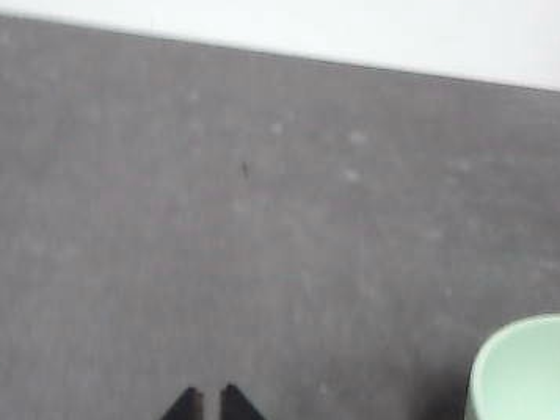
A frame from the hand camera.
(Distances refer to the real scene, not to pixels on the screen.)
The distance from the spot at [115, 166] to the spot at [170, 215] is 65 millimetres.
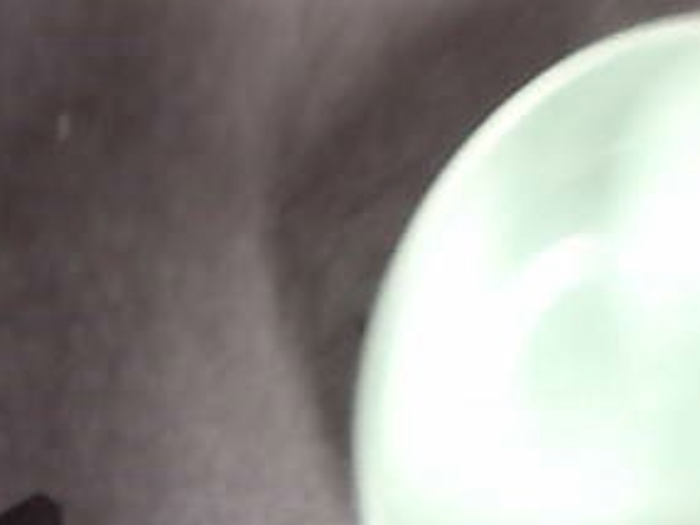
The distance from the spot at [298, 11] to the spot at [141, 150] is 40 millimetres.
